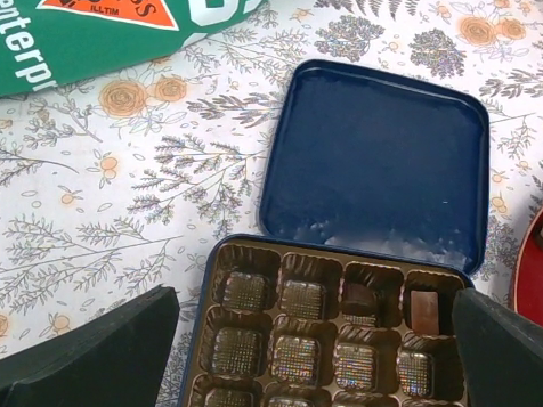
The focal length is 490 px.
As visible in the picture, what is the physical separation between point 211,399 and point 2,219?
0.683 feet

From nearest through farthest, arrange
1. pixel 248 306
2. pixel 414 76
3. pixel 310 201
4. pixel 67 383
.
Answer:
pixel 67 383 → pixel 248 306 → pixel 310 201 → pixel 414 76

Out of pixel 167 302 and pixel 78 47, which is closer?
pixel 167 302

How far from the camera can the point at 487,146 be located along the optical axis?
42.7cm

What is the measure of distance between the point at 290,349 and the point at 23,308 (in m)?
0.191

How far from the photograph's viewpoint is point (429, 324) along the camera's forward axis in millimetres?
344

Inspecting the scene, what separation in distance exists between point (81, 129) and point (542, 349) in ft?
1.333

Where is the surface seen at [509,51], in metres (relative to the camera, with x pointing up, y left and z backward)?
(0.157, -0.246, -0.492)

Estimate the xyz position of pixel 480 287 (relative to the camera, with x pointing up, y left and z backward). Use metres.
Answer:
(-0.068, -0.170, -0.378)

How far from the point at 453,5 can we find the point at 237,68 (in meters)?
0.247

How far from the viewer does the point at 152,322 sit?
131mm

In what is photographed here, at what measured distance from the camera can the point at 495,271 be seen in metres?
0.385

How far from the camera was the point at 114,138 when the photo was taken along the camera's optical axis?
0.424 meters

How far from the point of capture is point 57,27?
1.362ft

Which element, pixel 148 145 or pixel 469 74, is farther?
pixel 469 74

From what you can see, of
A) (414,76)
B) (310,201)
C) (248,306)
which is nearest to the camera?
(248,306)

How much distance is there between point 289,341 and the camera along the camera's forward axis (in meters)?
0.350

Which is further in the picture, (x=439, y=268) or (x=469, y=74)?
(x=469, y=74)

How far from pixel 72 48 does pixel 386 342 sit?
0.338 m

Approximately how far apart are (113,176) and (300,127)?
0.161m

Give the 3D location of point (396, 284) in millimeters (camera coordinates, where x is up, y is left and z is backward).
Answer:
(-58, -90, -341)

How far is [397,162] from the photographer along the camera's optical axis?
1.393ft

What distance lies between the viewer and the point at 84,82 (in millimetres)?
447
